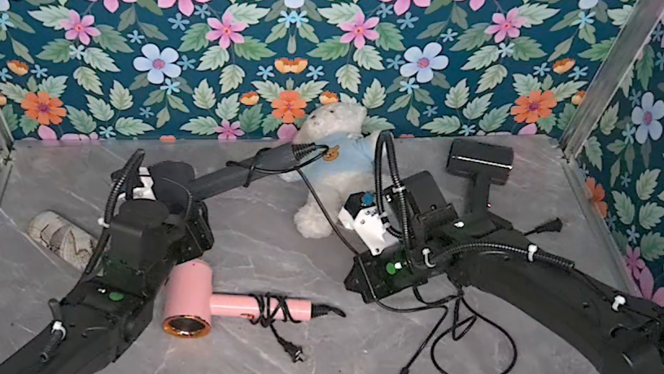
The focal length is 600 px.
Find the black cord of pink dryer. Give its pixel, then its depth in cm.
(273, 307), 93.9 cm
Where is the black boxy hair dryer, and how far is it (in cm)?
(487, 164), 112.2 cm
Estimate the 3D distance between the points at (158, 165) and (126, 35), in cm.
33.3
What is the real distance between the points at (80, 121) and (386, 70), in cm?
61.9
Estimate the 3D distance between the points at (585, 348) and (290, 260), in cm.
58.8
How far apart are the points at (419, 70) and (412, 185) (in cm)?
48.9
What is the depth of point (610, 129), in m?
1.146
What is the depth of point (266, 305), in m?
0.938
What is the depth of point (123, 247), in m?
0.650
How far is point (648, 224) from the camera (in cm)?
104.4
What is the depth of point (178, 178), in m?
0.861
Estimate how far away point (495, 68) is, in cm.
113.2
